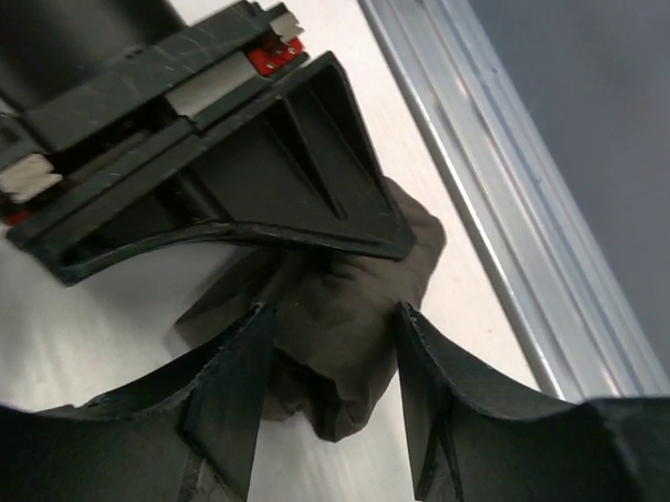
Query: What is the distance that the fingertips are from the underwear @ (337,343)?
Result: 1.1 centimetres.
